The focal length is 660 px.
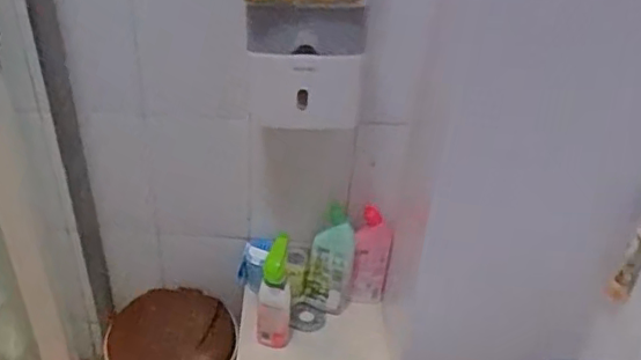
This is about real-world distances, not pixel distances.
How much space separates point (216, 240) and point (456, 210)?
1.546 feet

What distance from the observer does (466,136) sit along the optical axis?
1099 mm

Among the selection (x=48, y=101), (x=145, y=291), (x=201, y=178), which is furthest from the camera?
(x=145, y=291)

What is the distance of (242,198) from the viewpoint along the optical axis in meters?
1.271

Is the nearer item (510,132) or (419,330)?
(510,132)

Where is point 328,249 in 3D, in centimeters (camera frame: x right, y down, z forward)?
(1.4, 13.7, 130.7)

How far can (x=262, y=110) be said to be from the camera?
1.115m

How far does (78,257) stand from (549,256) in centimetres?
93.9

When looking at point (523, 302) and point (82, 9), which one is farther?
point (523, 302)

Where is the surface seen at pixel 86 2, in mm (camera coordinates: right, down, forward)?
(-386, -292, 1063)

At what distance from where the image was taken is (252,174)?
123.2 cm

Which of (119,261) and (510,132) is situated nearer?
(510,132)

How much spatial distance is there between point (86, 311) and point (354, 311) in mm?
591

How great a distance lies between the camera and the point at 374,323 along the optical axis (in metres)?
1.333

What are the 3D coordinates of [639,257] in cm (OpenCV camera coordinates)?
(46.3, 11.5, 102.0)

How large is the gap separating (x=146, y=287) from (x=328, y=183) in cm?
47.7

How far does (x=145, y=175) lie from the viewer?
4.088 ft

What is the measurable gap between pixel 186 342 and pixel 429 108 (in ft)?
2.282

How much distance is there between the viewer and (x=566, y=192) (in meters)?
1.178

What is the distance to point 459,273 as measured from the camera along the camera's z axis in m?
1.309

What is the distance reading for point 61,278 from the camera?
1.391 metres

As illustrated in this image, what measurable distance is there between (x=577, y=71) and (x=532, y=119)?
16.9 cm

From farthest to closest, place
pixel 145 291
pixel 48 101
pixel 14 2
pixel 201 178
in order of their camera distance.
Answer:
pixel 145 291 > pixel 201 178 > pixel 48 101 > pixel 14 2
